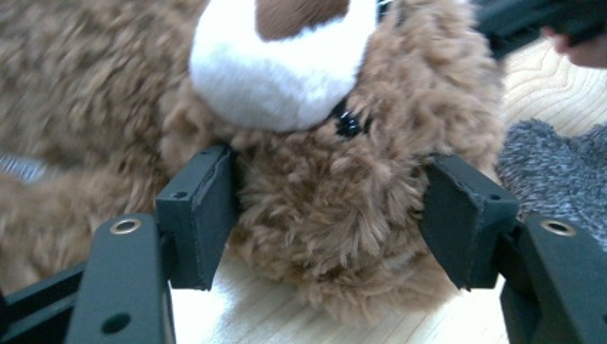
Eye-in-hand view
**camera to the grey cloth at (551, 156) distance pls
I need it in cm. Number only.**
18.0

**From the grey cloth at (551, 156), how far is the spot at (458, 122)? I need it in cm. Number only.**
13.5

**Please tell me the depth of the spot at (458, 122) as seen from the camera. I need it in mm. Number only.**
89

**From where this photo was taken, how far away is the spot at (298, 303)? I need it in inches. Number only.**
5.4

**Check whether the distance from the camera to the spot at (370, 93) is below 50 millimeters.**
No

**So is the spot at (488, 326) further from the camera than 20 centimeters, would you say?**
No

